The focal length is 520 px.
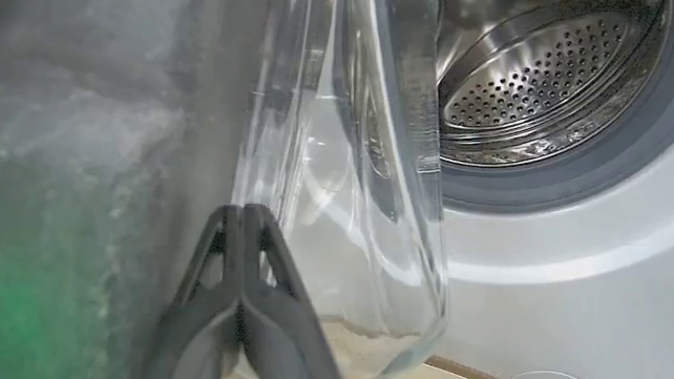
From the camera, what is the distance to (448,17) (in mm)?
838

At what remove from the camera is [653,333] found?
60.1 centimetres

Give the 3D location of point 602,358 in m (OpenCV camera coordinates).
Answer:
(0.299, 0.194, 0.629)

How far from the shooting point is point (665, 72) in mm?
509

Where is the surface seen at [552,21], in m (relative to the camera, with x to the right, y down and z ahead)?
(0.316, -0.249, 0.813)

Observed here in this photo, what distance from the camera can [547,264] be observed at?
59.6 centimetres

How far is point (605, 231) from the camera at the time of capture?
22.44 inches

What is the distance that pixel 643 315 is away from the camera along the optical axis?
23.29 inches

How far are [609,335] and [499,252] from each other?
0.499ft

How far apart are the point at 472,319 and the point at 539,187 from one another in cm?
17.7

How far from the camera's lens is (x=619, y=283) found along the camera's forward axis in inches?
22.69

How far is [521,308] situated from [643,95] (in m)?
0.25

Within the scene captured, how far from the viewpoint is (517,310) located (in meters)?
0.61

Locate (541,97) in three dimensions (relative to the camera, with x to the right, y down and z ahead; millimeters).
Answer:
(312, -143, 851)

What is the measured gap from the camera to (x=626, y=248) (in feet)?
1.87
